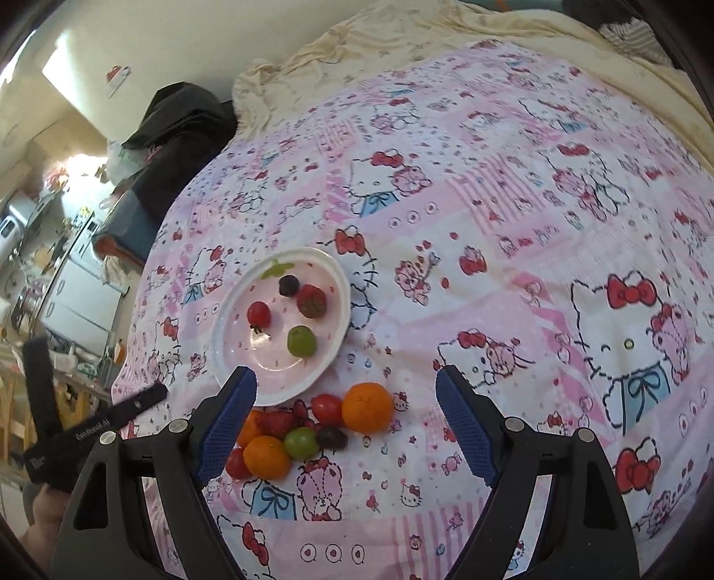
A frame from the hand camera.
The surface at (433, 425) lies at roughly 18.6 cm from the camera.
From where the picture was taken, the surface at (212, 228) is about 50.5 cm away.
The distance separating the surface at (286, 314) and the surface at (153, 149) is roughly 118.7 cm.
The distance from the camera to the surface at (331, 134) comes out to 48.7 cm.
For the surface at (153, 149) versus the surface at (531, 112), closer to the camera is the surface at (531, 112).
